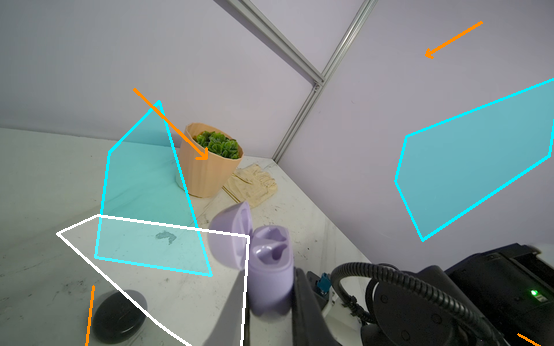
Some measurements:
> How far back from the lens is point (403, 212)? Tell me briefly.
I'd say 67.1 centimeters.
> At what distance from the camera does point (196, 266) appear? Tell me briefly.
I'd estimate 32.4 centimeters.
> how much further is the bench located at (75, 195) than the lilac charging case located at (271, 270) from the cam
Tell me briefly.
Close to 23.2 centimeters.
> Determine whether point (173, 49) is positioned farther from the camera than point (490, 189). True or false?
false
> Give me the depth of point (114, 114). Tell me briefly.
Roughly 44.5 centimeters.
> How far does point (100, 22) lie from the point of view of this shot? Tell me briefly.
I'd estimate 34.9 centimeters.
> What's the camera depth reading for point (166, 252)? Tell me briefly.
About 31.6 centimeters.
